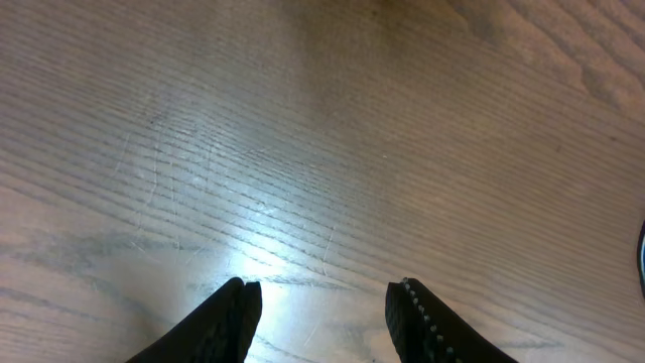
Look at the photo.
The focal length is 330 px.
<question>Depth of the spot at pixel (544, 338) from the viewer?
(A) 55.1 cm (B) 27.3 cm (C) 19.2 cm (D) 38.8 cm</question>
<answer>(B) 27.3 cm</answer>
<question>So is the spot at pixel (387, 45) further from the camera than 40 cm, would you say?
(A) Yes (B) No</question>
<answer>(B) No</answer>
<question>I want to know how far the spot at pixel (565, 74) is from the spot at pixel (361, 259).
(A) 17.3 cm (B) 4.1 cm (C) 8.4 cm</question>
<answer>(A) 17.3 cm</answer>
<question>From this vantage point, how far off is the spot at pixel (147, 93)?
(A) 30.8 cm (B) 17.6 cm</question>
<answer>(B) 17.6 cm</answer>
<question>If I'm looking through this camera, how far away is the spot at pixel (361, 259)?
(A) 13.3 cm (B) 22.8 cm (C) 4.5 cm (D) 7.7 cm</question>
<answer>(B) 22.8 cm</answer>
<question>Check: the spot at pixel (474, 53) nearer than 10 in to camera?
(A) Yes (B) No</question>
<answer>(A) Yes</answer>
